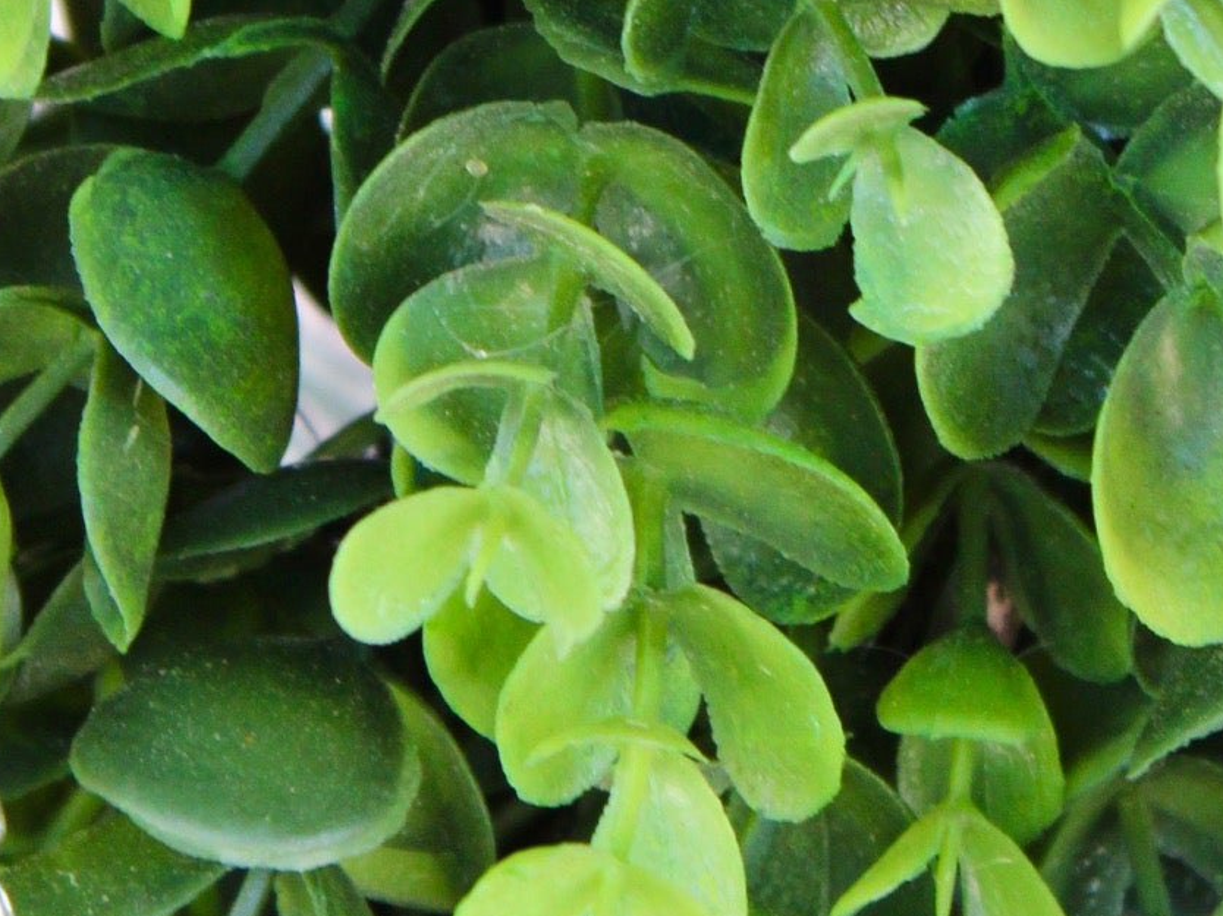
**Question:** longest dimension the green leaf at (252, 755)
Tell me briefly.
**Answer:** About 2.0 cm.

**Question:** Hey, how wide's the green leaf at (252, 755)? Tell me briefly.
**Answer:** Probably around 1.3 cm.

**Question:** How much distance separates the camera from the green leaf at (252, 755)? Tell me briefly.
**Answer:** The depth is 29.8 cm.

